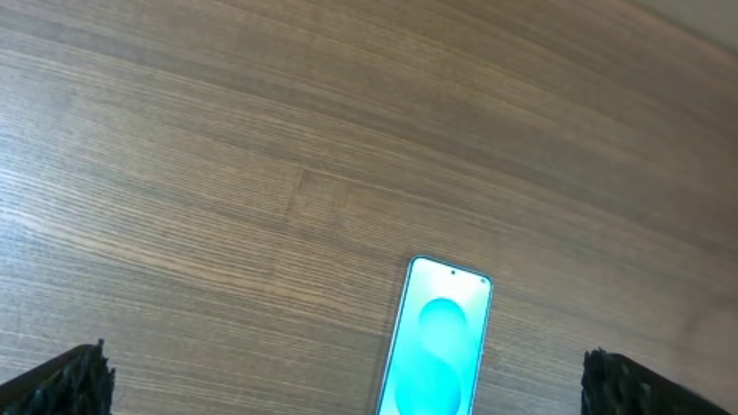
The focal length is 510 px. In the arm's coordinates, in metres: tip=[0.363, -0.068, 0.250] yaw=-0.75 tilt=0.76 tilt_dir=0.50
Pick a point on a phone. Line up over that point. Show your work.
Phone: pixel (437, 342)
Spot straight below the gripper: (243, 341)
Offset right in the picture ≈ 0.140 m
Offset up in the picture ≈ -0.001 m
Picture right, in the arm's axes = (cos(yaw), sin(yaw)) = (cos(-0.75), sin(-0.75)) = (0.732, -0.682)
Picture up, in the arm's axes = (-sin(yaw), cos(yaw)) = (0.682, 0.732)
Move = offset right * picture right + offset up * picture up = 0.140 * (0.732, -0.682) + (-0.001) * (0.682, 0.732) = (0.102, -0.096) m
Target = tip + move = (0.363, -0.068) + (0.102, -0.096) = (0.465, -0.164) m
Distance to move = sqrt(0.102^2 + (-0.096)^2) = 0.140 m
Lined up before moving (within 0.02 m)? 0.140 >= 0.02, so no
